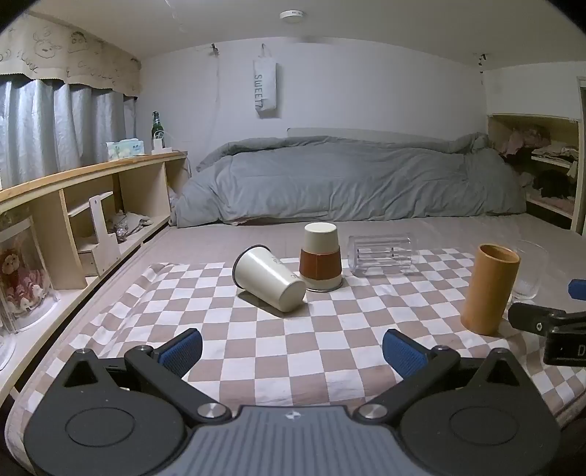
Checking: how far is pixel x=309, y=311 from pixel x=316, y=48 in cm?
147.2 cm

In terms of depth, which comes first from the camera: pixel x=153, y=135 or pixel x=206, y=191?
Pixel x=206, y=191

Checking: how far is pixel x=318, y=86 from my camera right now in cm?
125.3 cm

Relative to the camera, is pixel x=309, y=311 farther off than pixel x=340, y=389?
Yes

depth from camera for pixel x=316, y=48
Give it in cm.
114.9 cm

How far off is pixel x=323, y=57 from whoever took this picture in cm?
117.6 cm

